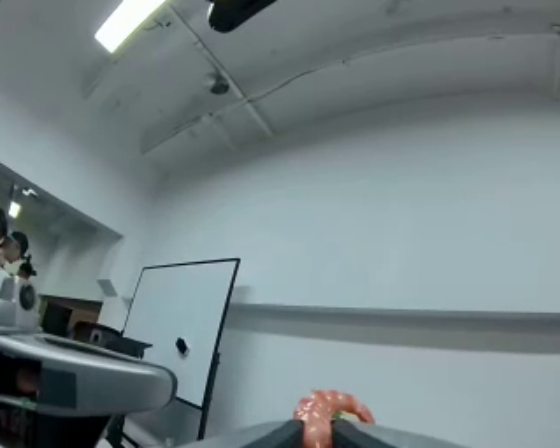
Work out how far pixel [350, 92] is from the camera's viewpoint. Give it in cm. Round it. 199 cm
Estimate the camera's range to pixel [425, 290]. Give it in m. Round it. 1.05 m
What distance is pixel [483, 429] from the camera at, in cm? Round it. 67 cm
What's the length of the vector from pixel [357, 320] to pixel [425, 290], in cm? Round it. 41 cm
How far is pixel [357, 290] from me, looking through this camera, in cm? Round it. 124 cm
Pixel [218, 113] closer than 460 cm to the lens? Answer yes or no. yes
